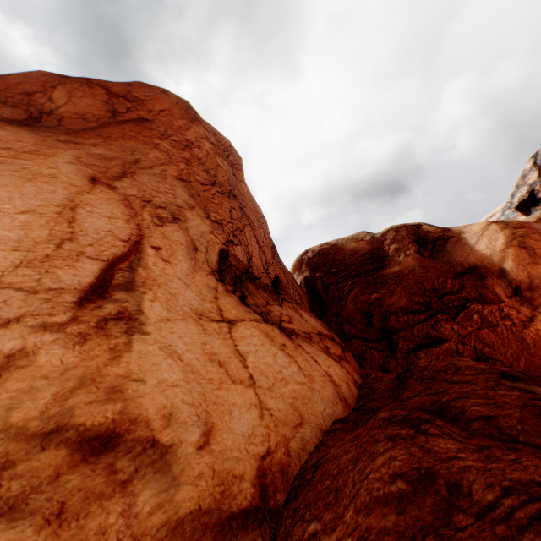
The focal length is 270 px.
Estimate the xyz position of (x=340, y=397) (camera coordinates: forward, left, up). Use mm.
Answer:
(5938, -1531, -2792)

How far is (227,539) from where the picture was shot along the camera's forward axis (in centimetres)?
340

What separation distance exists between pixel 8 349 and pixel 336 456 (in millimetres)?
4723

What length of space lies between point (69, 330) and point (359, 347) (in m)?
15.5

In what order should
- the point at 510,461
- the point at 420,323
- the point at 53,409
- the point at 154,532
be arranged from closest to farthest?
the point at 510,461 < the point at 154,532 < the point at 53,409 < the point at 420,323

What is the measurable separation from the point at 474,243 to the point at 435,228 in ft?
8.81

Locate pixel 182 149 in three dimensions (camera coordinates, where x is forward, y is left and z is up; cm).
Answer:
(997, 326, 447)

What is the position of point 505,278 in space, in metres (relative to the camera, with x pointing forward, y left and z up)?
(13.97, -12.16, -0.41)

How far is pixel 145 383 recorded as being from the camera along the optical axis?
3.95 m

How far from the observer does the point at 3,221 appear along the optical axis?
4.71 metres

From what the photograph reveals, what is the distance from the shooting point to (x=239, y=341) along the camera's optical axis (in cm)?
575

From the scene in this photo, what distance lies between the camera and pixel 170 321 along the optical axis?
17.2ft

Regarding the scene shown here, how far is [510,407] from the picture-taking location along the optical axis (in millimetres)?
3307

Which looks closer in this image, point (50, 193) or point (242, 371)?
point (242, 371)

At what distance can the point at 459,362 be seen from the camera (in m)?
4.78

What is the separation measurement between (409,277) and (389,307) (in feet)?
7.38

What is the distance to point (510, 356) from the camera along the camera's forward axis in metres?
13.2

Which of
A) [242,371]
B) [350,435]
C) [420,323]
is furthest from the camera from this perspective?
[420,323]

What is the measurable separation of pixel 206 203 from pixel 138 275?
13.4 feet

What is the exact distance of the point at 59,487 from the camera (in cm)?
316

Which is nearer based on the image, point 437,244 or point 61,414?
point 61,414

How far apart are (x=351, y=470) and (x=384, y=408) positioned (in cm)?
157

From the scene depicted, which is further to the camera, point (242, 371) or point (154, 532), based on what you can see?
point (242, 371)
